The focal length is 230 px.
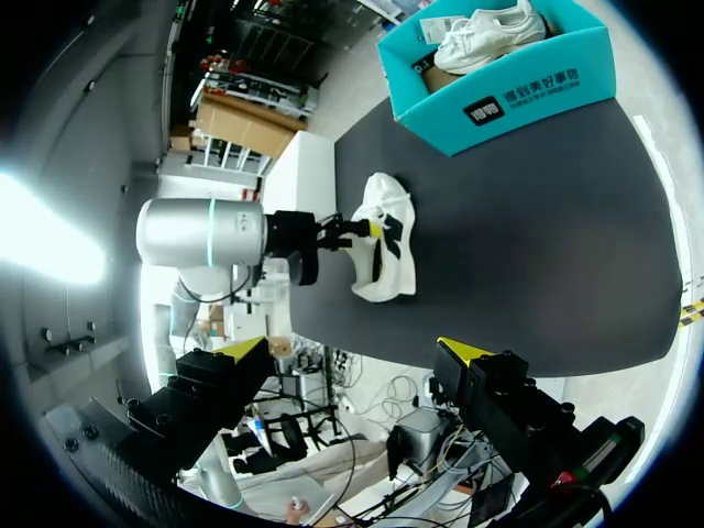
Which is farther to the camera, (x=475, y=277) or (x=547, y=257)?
(x=475, y=277)

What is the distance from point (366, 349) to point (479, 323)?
310 millimetres

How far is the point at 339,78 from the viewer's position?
2465mm

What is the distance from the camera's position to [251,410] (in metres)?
1.765

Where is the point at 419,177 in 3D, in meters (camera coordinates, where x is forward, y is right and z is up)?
(0.468, 0.141, 0.177)

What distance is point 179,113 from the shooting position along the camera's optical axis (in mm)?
3119

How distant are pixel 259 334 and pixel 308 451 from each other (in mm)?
2086

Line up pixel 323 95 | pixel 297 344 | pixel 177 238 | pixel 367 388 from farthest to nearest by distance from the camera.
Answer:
pixel 323 95 → pixel 297 344 → pixel 367 388 → pixel 177 238

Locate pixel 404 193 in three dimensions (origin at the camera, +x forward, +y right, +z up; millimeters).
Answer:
(479, 108, 143)

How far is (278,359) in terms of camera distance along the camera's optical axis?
7.661ft

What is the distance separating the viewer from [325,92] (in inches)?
108.70

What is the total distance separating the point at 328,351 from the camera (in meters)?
2.052

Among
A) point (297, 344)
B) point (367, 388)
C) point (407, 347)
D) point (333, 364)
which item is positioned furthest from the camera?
point (297, 344)

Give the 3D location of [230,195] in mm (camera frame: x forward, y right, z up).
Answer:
(4550, -2759, 1437)

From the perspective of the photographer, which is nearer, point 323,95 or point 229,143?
point 323,95

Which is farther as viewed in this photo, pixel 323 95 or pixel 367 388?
pixel 323 95

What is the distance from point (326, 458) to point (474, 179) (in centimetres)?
152.1

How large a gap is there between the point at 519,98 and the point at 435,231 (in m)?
0.298

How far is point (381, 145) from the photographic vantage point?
575 millimetres

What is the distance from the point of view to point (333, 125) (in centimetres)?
242.3

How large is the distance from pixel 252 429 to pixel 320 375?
0.857m

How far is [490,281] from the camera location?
1.099 ft

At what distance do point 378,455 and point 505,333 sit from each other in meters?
1.502
